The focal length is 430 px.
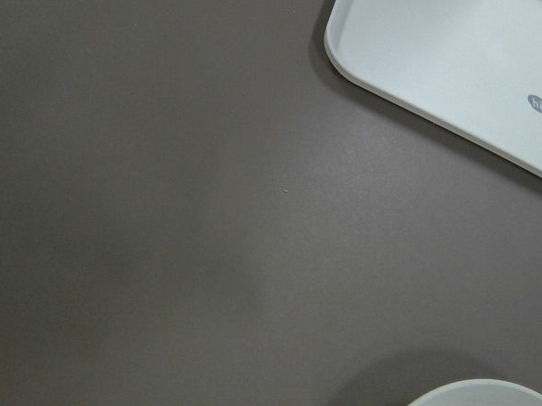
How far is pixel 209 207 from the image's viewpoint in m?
0.25

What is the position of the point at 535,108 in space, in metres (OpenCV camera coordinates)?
(0.228, -0.082, 0.367)

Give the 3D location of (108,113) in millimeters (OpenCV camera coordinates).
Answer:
(-95, -52, 254)

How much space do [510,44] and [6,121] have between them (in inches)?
15.81

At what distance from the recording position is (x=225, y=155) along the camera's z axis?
0.878 ft

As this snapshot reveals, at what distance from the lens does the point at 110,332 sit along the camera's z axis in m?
0.22

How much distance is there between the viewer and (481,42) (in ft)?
1.22

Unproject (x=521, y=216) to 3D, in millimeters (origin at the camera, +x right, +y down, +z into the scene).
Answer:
(190, 11, 325)

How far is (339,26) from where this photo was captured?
1.072ft

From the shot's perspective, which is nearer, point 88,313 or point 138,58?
point 88,313

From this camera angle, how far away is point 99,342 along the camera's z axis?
215 mm

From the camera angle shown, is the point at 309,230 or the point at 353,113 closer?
the point at 309,230

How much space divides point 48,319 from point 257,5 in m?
0.24

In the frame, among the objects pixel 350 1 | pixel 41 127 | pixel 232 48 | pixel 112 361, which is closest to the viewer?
pixel 112 361

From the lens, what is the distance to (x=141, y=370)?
8.54 inches

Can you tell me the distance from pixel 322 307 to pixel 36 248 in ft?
0.52

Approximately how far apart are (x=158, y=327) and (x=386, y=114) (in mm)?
214

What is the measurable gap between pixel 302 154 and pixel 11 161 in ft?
0.55

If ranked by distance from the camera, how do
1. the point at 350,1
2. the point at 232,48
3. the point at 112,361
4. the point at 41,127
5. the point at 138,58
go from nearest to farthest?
the point at 112,361
the point at 41,127
the point at 138,58
the point at 232,48
the point at 350,1

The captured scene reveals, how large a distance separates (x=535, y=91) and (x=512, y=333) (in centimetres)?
21.6

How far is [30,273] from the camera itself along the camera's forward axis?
0.22 meters

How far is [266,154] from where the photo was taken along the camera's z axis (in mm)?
276

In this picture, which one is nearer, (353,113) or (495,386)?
(495,386)
